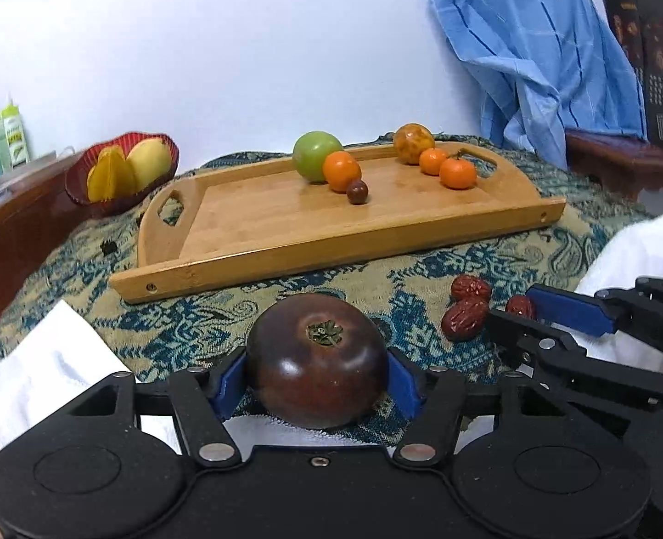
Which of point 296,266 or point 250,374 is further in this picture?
point 296,266

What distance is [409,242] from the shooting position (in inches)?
9.72

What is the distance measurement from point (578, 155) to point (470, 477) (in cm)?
82.4

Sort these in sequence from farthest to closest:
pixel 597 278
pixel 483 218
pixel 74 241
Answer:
1. pixel 74 241
2. pixel 483 218
3. pixel 597 278

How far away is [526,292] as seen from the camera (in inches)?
6.89

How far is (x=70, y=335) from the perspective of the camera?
7.34 inches

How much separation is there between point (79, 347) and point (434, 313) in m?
0.235

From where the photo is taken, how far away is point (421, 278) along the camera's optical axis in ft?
0.757

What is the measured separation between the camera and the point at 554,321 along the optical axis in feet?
0.516

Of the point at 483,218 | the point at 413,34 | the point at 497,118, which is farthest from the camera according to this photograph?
the point at 497,118

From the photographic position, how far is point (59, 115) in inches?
22.59

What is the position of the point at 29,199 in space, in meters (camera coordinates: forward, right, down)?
(0.378, -0.479, -0.113)

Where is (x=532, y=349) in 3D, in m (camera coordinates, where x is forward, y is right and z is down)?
(0.128, 0.088, 0.035)

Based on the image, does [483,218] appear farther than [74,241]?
No

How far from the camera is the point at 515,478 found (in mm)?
47

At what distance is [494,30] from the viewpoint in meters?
0.634

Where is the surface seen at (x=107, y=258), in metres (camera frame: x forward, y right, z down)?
(0.311, -0.240, -0.012)

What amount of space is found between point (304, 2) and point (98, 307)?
2.474ft

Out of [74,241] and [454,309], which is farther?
[74,241]

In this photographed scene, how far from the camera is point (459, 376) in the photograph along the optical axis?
9.8 cm

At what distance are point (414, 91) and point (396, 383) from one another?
0.826 m

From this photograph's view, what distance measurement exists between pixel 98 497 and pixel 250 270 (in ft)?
0.648

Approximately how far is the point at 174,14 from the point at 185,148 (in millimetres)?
336
